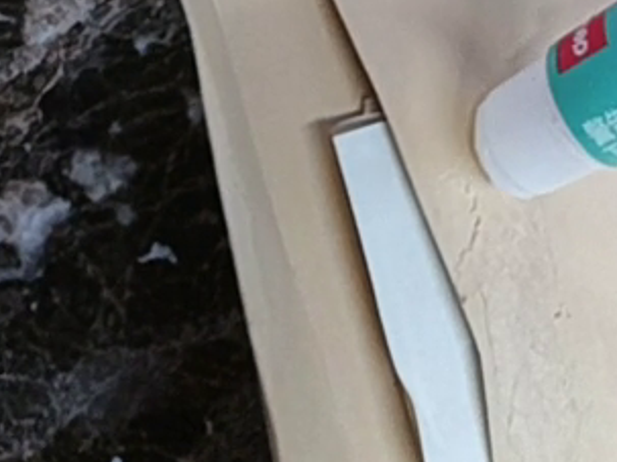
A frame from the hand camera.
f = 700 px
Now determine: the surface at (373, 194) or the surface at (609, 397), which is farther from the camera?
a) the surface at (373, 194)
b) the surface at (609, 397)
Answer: b
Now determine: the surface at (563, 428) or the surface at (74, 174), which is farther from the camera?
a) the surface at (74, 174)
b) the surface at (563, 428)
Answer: b
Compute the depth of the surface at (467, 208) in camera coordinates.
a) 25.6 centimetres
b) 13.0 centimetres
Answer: b
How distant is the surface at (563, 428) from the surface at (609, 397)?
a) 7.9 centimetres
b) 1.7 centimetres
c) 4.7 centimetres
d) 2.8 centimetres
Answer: b
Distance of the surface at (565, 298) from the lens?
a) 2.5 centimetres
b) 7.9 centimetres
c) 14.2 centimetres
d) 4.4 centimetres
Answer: c
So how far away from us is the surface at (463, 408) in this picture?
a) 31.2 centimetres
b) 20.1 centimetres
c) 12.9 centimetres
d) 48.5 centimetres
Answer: c
